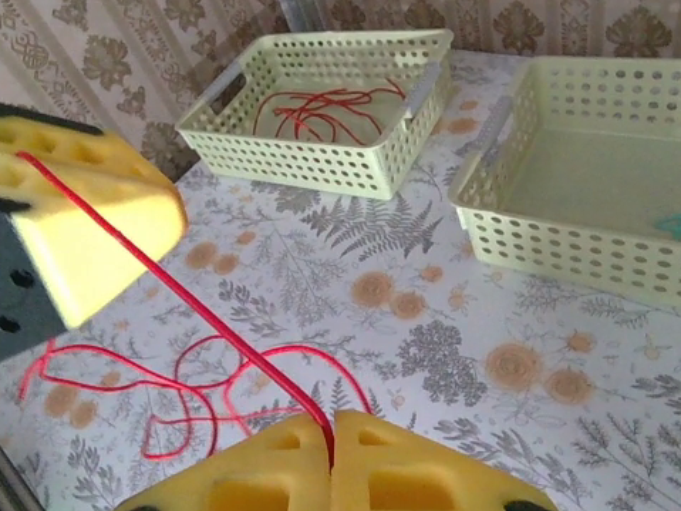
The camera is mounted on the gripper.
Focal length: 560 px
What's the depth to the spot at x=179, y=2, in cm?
73.6 cm

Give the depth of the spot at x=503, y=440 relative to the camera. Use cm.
40.2 cm

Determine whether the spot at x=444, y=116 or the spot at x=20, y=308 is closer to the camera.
the spot at x=20, y=308

